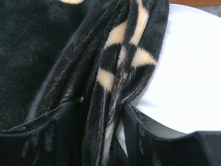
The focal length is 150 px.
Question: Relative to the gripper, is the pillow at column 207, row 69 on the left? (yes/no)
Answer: No.

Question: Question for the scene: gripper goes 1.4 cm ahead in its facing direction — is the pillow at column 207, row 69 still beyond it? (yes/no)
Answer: Yes.

